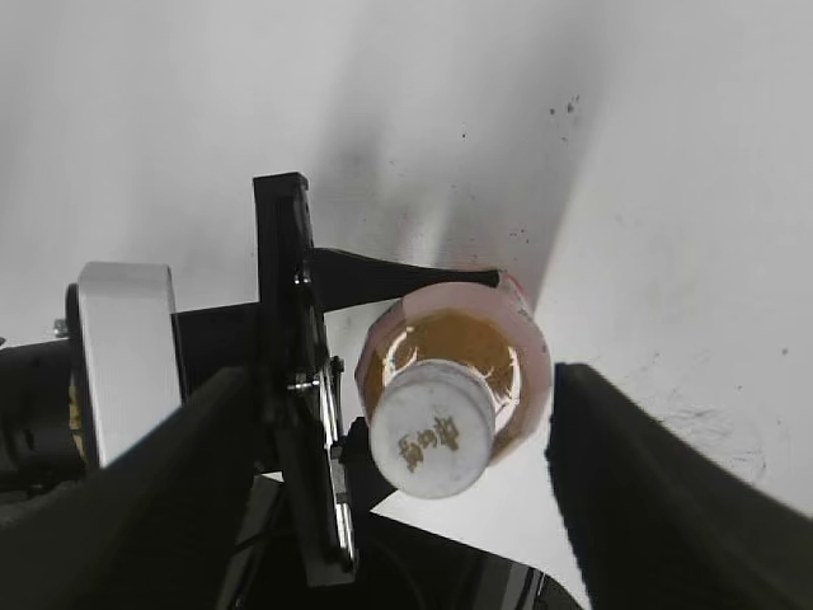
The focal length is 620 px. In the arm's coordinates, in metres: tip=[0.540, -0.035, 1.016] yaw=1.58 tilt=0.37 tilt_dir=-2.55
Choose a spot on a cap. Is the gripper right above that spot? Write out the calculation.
Cap: at (431, 427)
Going straight down, the gripper lands at: (428, 369)
Offset right in the picture ≈ 0.001 m
Offset up in the picture ≈ -0.013 m
Picture right, in the arm's axes = (cos(yaw), sin(yaw)) = (cos(1.58), sin(1.58)) = (-0.009, 1.000)
Picture up, in the arm's axes = (-sin(yaw), cos(yaw)) = (-1.000, -0.009)
Move = offset right · picture right + offset up · picture up = 0.001 · (-0.009, 1.000) + (-0.013) · (-1.000, -0.009) = (0.013, 0.001) m
New position = tip + move = (0.540, -0.035) + (0.013, 0.001) = (0.553, -0.034) m
Distance to move = √(0.013² + 0.001²) = 0.013 m
Lined up (within 0.02 m)? 0.013 < 0.02, so yes
